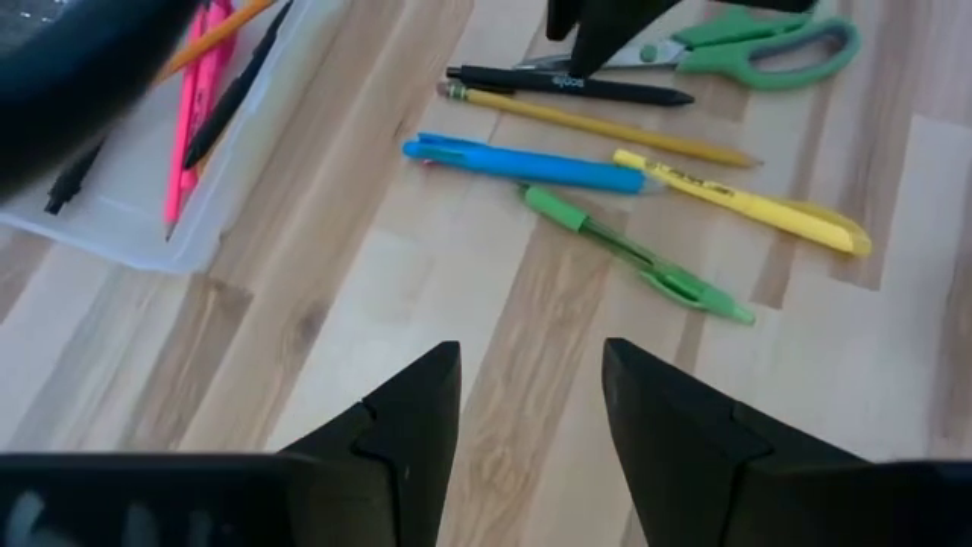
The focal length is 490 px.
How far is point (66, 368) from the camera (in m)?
0.27
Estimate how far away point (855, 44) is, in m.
0.28
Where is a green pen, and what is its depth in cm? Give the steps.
Position in the image: (676, 283)
Opposite edges: (524, 195), (748, 324)
Apparent size = √((748 − 524)² + (324 − 195)²) = 258 px
Physical size ≈ 13.3 cm
Distance from the camera = focal length × physical size ÷ apparent size = 490 × 13.3 ÷ 258 = 25.3 cm
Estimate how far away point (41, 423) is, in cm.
26.0
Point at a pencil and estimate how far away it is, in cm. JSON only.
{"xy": [696, 149], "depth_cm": 27.5}
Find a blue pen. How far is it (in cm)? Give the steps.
Position in the image: (518, 164)
Opposite edges: (405, 144), (659, 187)
Apparent size = √((659 − 405)² + (187 − 144)²) = 258 px
Physical size ≈ 14.5 cm
Distance from the camera = focal length × physical size ÷ apparent size = 490 × 14.5 ÷ 258 = 27.5 cm
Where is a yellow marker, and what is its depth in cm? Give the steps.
Position in the image: (798, 218)
Opposite edges: (617, 150), (871, 243)
Apparent size = √((871 − 617)² + (243 − 150)²) = 270 px
Physical size ≈ 13.7 cm
Distance from the camera = focal length × physical size ÷ apparent size = 490 × 13.7 ÷ 270 = 24.9 cm
